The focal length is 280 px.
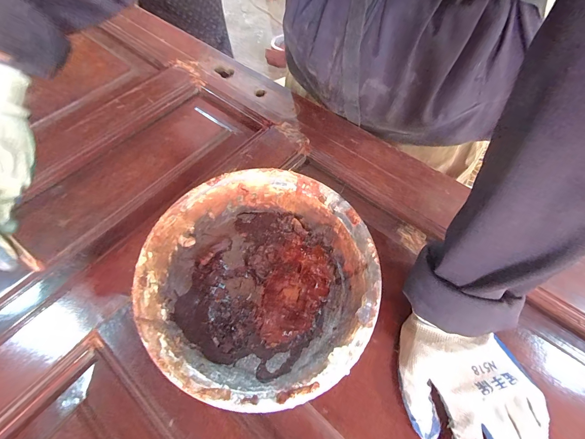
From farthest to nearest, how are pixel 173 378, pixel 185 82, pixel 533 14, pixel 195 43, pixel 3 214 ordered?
1. pixel 195 43
2. pixel 185 82
3. pixel 533 14
4. pixel 3 214
5. pixel 173 378

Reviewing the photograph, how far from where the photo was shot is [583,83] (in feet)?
0.38

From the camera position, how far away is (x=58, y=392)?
281mm

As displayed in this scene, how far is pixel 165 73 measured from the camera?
0.51 meters

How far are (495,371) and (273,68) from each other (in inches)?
70.85

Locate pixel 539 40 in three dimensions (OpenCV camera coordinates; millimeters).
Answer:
(113, -82, 130)

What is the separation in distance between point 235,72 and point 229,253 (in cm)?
36.3

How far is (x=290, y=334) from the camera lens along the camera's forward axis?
0.889ft

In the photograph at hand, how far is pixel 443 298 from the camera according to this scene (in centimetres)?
22.8

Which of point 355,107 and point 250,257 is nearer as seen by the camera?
point 250,257

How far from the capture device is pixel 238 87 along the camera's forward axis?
497mm

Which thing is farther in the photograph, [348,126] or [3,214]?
[348,126]

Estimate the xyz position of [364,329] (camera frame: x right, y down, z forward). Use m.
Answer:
(0.057, 0.088, 0.226)

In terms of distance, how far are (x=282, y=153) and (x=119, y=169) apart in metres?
0.23

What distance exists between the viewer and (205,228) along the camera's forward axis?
313 mm

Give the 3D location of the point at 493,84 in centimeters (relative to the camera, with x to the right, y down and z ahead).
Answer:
(26.2, -17.6, 37.1)

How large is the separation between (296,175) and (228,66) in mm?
344

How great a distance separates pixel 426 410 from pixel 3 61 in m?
0.48

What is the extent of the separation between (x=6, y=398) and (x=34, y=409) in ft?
0.09

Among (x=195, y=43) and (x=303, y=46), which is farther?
(x=195, y=43)

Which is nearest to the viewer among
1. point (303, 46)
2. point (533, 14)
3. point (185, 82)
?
point (533, 14)

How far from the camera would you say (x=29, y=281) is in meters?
0.33

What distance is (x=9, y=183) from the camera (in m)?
0.26
